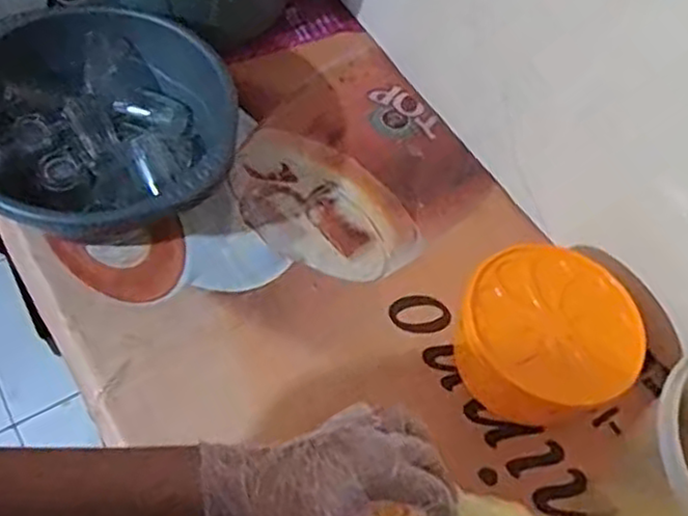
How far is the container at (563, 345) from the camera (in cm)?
84.8
